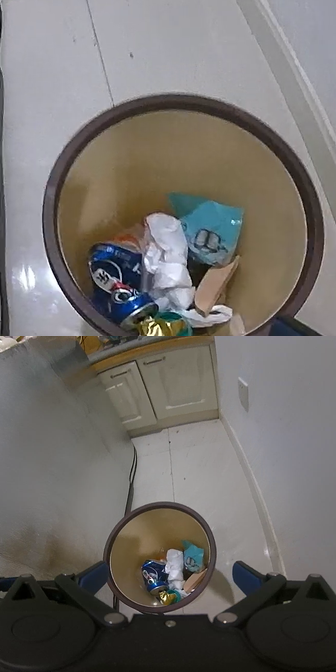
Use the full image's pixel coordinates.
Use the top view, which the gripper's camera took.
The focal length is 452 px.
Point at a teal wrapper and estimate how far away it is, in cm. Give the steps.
Pixel: (212, 230)
Opposite edges: (195, 262), (207, 199)
Apparent size = √((207 − 195)² + (262 − 199)²) = 64 px
Physical size ≈ 7.7 cm
Depth = focal length × physical size ÷ apparent size = 452 × 7.7 ÷ 64 = 54.4 cm
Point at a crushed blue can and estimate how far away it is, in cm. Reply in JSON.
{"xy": [118, 279], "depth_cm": 53.0}
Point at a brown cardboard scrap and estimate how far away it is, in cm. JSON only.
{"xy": [217, 285], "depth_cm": 52.3}
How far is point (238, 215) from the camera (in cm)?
50.9
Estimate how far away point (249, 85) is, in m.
0.761
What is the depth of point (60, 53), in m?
0.768
